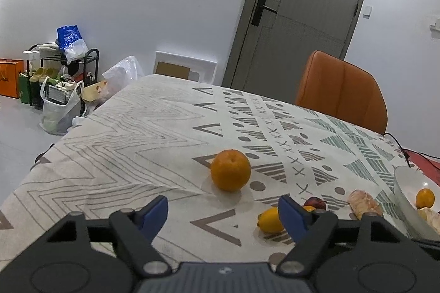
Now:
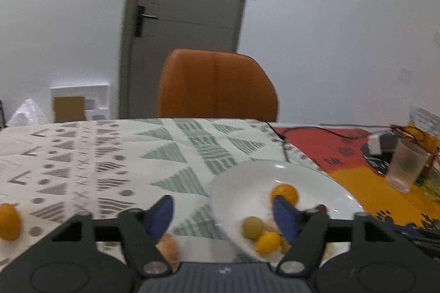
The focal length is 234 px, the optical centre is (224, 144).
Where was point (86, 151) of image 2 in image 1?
[269, 121]
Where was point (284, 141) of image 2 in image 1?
[407, 158]
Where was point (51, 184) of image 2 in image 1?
[255, 144]
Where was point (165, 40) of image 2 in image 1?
[279, 35]
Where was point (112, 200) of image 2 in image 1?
[321, 171]
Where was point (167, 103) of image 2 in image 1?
[306, 98]
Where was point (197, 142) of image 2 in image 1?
[354, 140]
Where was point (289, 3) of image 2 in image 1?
[402, 32]
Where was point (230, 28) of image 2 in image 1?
[340, 39]
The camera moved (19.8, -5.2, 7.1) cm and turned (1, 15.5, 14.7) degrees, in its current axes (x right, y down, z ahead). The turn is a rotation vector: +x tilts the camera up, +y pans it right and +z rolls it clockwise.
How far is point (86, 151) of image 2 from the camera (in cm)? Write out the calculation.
In image 1: (269, 121)
Lens distortion: too large to triangulate
Estimated depth ≈ 35.5 cm
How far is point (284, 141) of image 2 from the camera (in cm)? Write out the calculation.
In image 1: (407, 158)
Lens distortion: too large to triangulate
Estimated depth ≈ 50.8 cm
